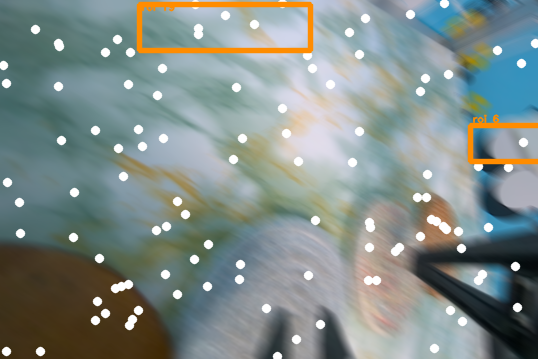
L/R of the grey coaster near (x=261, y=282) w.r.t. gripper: Left.
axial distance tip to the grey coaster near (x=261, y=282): 2.3 cm.
